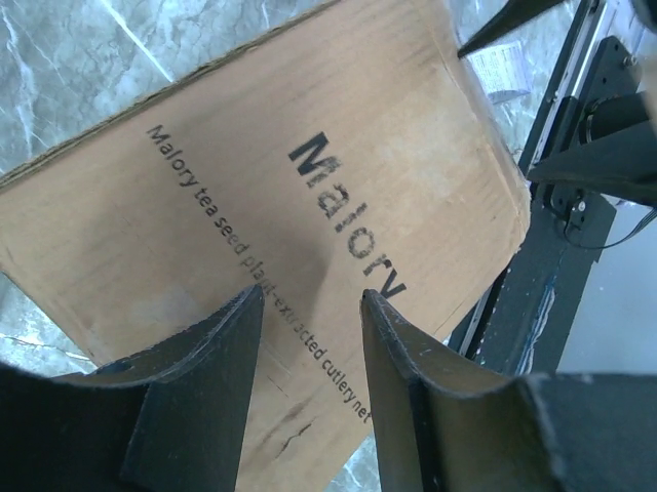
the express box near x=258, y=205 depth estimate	0.17 metres.
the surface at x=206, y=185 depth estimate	0.16 metres.
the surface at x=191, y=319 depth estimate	0.16 metres.
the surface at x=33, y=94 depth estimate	0.22 metres.
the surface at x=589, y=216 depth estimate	0.42 metres.
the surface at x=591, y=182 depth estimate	0.22 metres.
